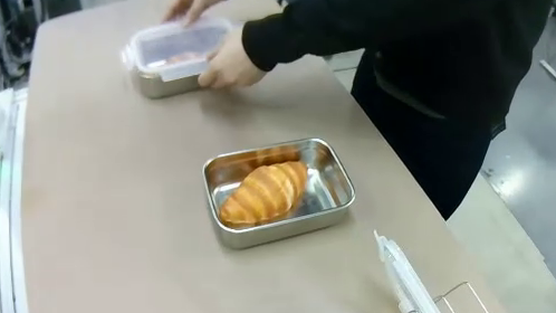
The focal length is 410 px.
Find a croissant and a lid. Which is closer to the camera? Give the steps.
Croissant: at (274, 188), depth ≈ 52.9 cm
Lid: at (172, 51), depth ≈ 71.2 cm
Depths: 52.9 < 71.2
Closer: croissant
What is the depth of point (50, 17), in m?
1.845
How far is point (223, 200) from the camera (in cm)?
55.1
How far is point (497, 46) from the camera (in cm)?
54.5
